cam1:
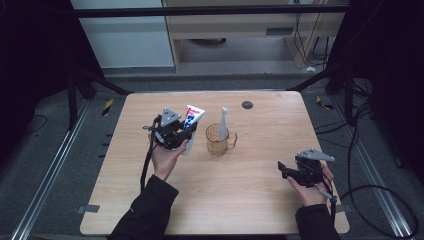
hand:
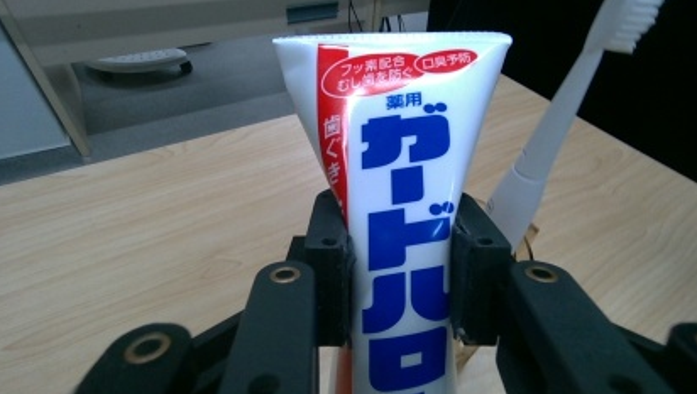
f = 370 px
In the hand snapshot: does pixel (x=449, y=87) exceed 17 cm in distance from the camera no
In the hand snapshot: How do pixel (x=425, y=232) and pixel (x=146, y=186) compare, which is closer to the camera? pixel (x=425, y=232)
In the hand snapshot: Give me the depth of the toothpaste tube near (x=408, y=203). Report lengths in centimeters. 8.3 cm
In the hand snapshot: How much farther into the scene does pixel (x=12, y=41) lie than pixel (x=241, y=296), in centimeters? 68.6 cm
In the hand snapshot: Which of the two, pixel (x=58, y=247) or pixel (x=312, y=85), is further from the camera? pixel (x=58, y=247)
